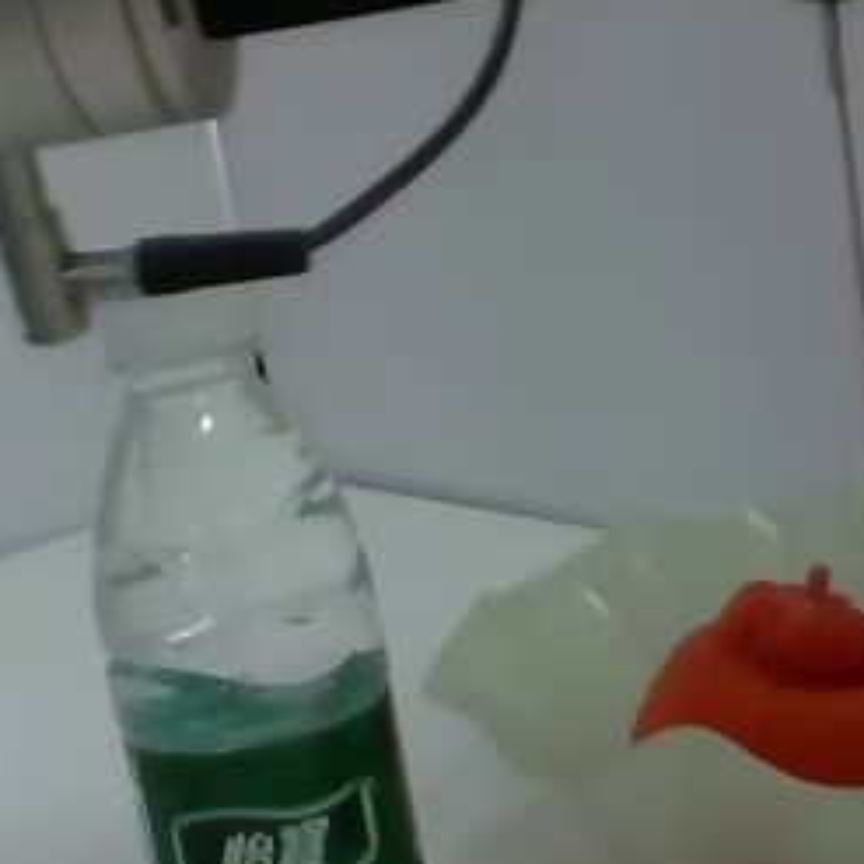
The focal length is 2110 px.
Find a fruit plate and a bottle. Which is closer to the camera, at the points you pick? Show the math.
Fruit plate: pixel (547, 666), depth ~ 56.4 cm
Bottle: pixel (239, 613), depth ~ 42.1 cm
Comparison: 42.1 < 56.4
Closer: bottle
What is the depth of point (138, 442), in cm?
42.7
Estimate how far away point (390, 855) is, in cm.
44.0
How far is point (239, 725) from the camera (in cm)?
42.4
